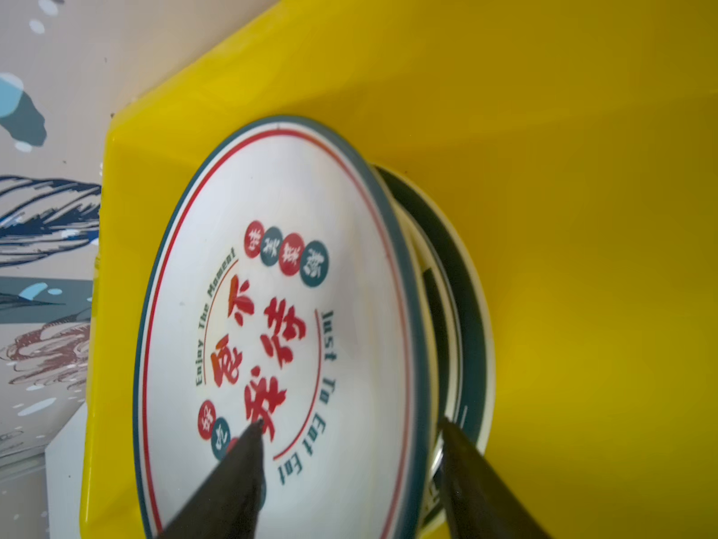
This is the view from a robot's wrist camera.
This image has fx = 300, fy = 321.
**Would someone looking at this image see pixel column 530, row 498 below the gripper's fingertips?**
Yes.

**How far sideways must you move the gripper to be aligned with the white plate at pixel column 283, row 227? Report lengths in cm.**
Something like 3.1 cm to the left.

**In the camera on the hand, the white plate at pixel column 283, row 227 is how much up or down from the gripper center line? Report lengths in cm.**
A correction of 4.2 cm up.

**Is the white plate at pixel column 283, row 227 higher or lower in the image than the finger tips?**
The white plate at pixel column 283, row 227 is higher in the image.

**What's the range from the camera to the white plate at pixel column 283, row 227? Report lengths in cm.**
It's 13.5 cm away.

